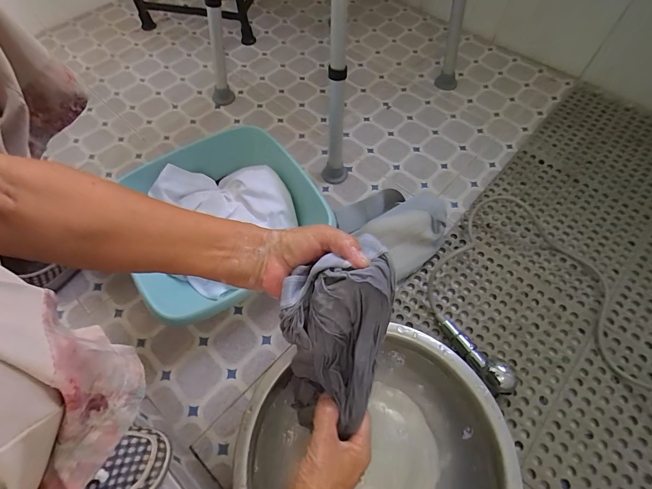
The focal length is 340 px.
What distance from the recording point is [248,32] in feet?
3.33

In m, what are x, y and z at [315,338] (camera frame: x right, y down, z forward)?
(-0.011, 0.093, 0.342)

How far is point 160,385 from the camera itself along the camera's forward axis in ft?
1.80

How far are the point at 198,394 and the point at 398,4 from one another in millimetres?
1275

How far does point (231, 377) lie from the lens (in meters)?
0.56

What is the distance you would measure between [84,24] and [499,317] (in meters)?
1.44

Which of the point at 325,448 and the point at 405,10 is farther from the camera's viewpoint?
the point at 405,10

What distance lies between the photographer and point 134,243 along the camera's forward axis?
0.30 metres

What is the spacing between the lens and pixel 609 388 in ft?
1.76

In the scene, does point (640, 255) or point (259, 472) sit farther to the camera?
point (640, 255)

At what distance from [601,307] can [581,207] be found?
223 mm

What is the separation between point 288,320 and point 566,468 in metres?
0.47

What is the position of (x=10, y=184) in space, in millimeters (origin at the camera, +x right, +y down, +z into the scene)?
(-241, -46, 263)

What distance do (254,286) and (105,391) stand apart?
18.1 centimetres

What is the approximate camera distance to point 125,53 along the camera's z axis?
101.0cm

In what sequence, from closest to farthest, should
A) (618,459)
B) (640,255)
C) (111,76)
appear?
(618,459)
(640,255)
(111,76)

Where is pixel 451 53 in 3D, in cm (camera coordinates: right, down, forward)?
(34.4, -52.4, 94.6)

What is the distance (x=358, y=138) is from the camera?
2.690ft

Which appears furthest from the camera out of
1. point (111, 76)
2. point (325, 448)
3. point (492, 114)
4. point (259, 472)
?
point (111, 76)

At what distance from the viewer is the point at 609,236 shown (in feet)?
2.24

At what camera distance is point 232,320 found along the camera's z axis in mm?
601

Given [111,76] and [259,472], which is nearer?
[259,472]

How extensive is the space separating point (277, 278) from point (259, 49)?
3.119 feet
